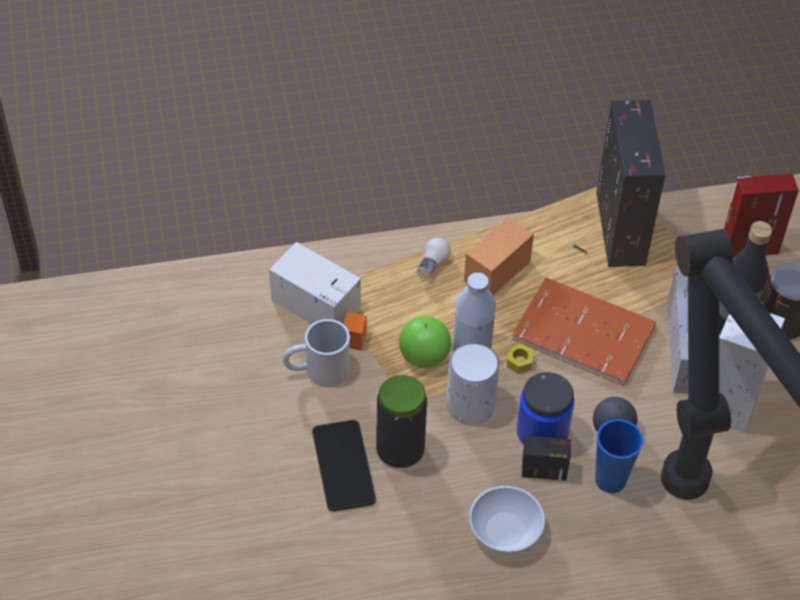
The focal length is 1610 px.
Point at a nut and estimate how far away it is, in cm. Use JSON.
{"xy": [520, 352], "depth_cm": 248.6}
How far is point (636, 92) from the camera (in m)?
4.17
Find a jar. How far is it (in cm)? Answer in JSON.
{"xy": [401, 421], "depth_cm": 226.4}
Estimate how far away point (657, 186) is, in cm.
246.0
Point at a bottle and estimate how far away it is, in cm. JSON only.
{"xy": [474, 314], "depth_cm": 238.1}
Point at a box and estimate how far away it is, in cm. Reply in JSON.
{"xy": [500, 254], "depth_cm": 252.8}
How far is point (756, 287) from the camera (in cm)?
242.1
